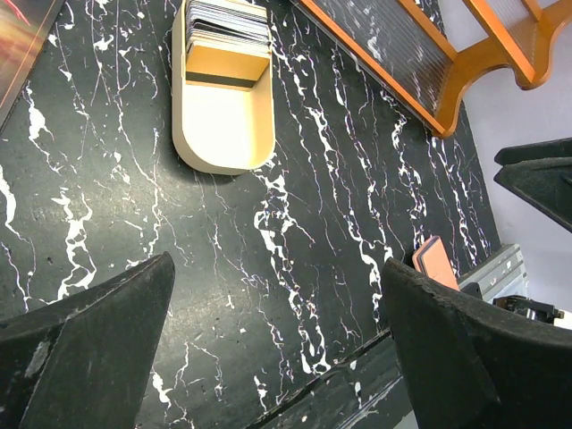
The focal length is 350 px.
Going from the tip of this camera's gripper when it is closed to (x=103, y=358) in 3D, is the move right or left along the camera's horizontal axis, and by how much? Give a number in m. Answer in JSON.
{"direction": "left", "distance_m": 0.044}

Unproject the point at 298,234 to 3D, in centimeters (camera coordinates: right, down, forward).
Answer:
(2.4, 2.2, 43.5)

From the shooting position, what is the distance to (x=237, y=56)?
13.89 inches

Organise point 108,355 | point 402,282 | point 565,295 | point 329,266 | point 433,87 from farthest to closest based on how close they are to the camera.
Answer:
point 565,295 → point 433,87 → point 329,266 → point 402,282 → point 108,355

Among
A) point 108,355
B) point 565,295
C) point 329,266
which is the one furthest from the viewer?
point 565,295

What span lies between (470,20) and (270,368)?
27.88 inches

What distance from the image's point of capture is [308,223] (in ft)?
1.46

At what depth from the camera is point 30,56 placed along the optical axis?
0.959 ft

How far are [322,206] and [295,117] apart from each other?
0.12 metres

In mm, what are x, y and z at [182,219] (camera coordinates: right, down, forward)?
(-99, 2, 357)

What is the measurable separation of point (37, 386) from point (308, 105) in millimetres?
449

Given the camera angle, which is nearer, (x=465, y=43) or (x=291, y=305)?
(x=291, y=305)

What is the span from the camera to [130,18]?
0.35 meters

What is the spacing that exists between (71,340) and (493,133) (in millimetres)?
824

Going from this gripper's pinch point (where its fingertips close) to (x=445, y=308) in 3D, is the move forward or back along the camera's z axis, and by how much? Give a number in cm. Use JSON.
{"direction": "back", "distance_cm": 6.1}

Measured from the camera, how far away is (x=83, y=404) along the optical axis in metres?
0.08

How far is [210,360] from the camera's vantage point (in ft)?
1.17

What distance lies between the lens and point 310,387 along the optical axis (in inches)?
16.61

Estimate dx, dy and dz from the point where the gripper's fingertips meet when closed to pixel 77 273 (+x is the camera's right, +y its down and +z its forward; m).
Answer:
(-0.173, 0.030, 0.152)

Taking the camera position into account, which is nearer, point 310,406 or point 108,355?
point 108,355

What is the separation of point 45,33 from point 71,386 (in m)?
0.34

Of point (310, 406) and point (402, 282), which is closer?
point (402, 282)

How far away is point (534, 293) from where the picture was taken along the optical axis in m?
0.74

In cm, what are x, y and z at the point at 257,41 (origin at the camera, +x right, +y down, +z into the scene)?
(-2.3, -18.2, 36.1)

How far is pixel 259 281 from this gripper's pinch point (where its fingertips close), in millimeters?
255

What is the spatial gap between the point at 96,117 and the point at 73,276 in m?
0.15

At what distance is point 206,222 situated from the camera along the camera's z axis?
0.37 metres
